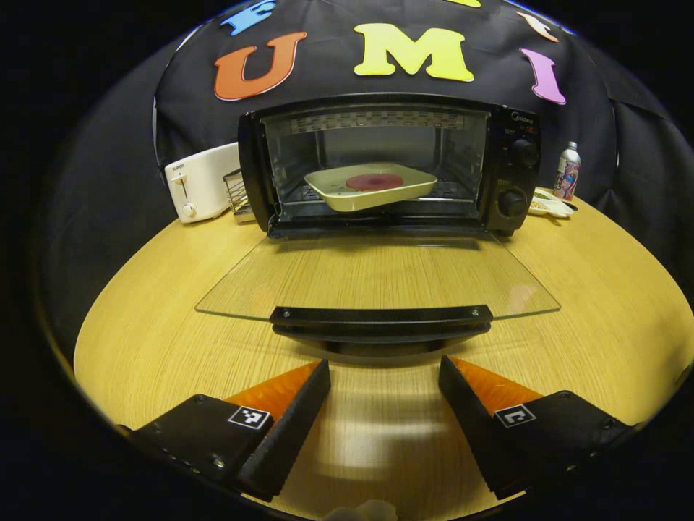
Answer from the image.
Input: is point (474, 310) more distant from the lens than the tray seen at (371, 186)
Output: No.
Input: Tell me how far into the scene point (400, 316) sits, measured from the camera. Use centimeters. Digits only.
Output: 11.8
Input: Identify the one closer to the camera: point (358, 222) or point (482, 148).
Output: point (482, 148)
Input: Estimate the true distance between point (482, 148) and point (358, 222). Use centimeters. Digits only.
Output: 16.1
